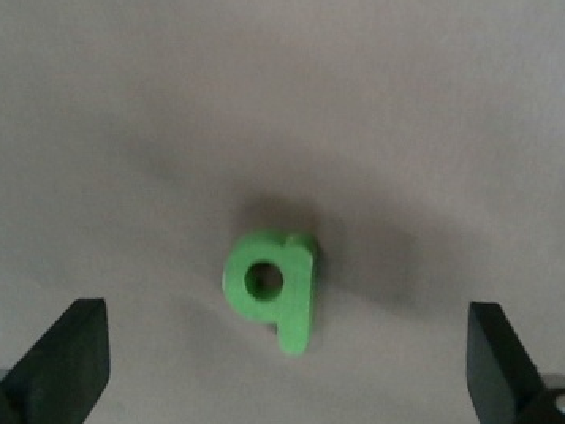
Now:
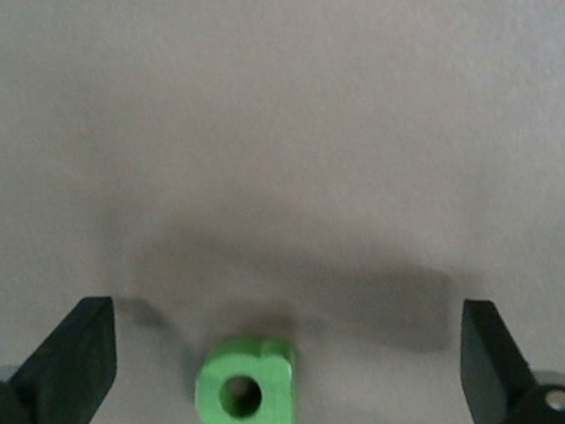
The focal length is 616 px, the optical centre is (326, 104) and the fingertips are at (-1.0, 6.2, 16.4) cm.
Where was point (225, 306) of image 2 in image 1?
[255, 198]
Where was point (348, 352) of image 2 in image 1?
[368, 259]
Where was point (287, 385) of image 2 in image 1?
[307, 275]
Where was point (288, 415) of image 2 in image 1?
[307, 303]
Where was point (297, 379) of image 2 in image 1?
[317, 272]
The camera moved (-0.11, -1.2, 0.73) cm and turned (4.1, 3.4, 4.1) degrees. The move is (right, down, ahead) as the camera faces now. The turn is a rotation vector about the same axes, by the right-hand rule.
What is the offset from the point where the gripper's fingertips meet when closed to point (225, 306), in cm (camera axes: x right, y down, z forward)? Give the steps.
In image 1: (255, 198)
Lens distortion: small
Corrected for the turn = (255, 198) rotated by (-4.1, -3.4, -4.1) degrees = (225, 251)
Shift in y = 251 − 306 = -55 px
Pixels from centre = 251 − 104 = 147 px
Depth = (focal length × move down − pixels from centre × move ahead) ÷ shift = (616 × (-1.2) − 147 × 0.73) ÷ (-55) = (-739.2 − 107.31) ÷ (-55) = -846.51 ÷ (-55) = 15.4 cm
Right of the camera = (x − centre x) × depth ÷ focal length = (225 − 326) × 15.4 ÷ 616 = -2.5 cm
Down from the camera = (y − centre y) × depth ÷ focal length = (306 − 104) × 15.4 ÷ 616 = 5.1 cm
Offset = (right, down, depth) − fingertips = (-2.5, 5.1, 15.4) − (-1.0, 6.2, 16.4) = (-1.5, -1.1, -1.0) cm
Between the fingers? maybe
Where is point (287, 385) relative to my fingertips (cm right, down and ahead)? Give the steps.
In image 1: (307, 275)
Lens distortion: small
Corrected for the turn = (307, 275) rotated by (-4.1, -3.4, -4.1) degrees = (284, 326)
Shift in y = 326 − 385 = -59 px
Pixels from centre = 326 − 104 = 222 px
Depth = (focal length × move down − pixels from centre × move ahead) ÷ shift = (616 × (-1.2) − 222 × 0.73) ÷ (-59) = (-739.2 − 162.06) ÷ (-59) = -901.26 ÷ (-59) = 15.3 cm
Right of the camera = (x − centre x) × depth ÷ focal length = (287 − 326) × 15.3 ÷ 616 = -1.0 cm
Down from the camera = (y − centre y) × depth ÷ focal length = (385 − 104) × 15.3 ÷ 616 = 7.0 cm
Offset = (right, down, depth) − fingertips = (-1.0, 7.0, 15.3) − (-1.0, 6.2, 16.4) = (0.0, 0.8, -1.1) cm
Between the fingers? yes
